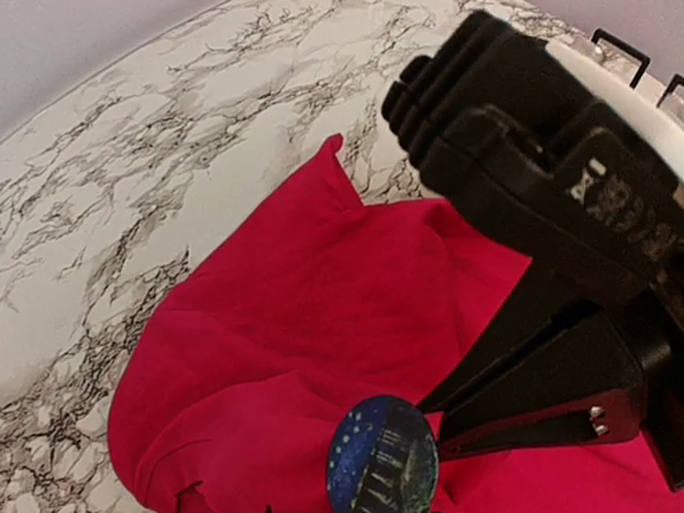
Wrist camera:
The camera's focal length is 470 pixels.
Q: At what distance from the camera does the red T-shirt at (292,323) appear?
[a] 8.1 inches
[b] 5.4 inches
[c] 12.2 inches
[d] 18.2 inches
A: [c]
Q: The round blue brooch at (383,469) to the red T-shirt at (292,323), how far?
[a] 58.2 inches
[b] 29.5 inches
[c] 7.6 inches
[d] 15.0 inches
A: [c]
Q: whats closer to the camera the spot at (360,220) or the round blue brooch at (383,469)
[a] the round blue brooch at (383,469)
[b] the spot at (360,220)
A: [a]
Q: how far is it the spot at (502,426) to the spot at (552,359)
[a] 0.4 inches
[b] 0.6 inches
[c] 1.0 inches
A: [c]
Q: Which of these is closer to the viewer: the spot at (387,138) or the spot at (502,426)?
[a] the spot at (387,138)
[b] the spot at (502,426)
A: [b]
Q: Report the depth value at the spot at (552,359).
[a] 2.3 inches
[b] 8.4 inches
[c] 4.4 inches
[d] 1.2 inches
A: [c]
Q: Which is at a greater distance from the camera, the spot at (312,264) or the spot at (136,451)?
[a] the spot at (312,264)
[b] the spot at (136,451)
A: [a]
